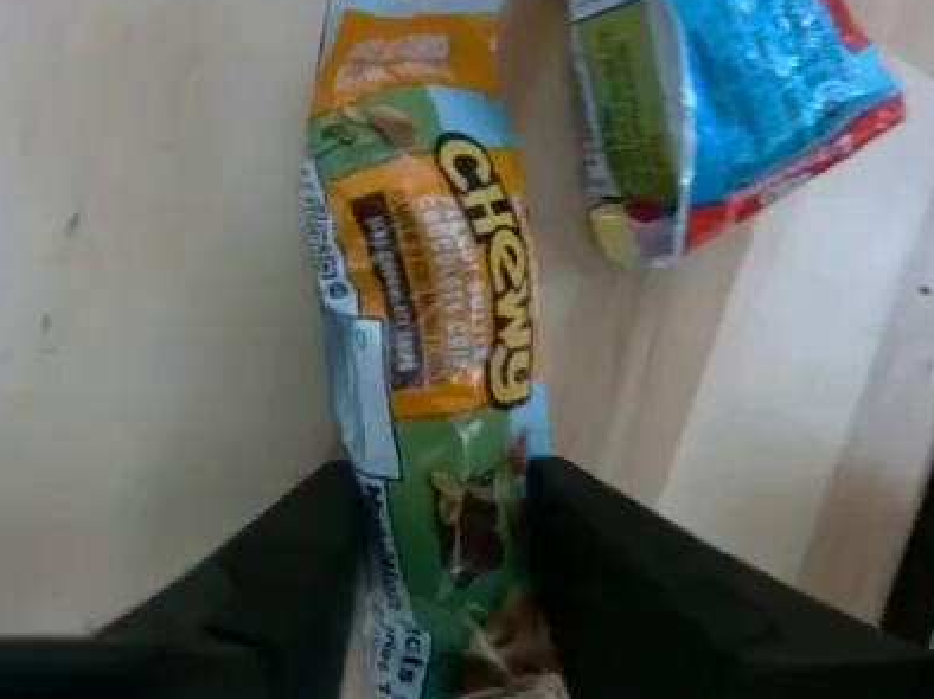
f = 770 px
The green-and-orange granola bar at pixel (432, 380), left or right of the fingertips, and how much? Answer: 4 mm left
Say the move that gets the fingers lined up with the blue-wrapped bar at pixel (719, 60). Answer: 29 mm right, 58 mm up
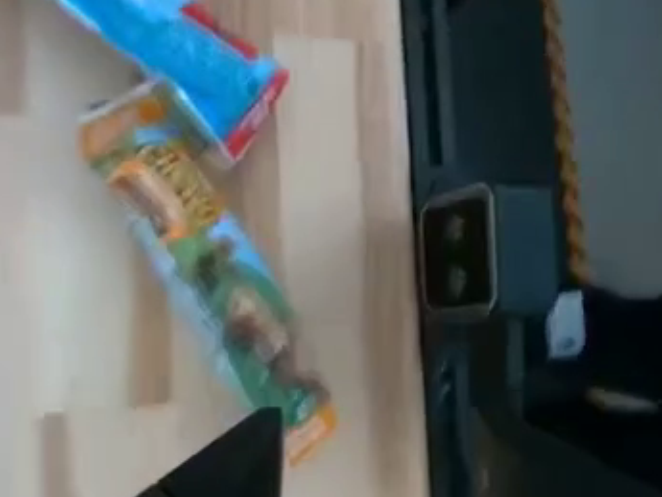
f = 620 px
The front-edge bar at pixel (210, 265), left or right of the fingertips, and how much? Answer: 48 mm left
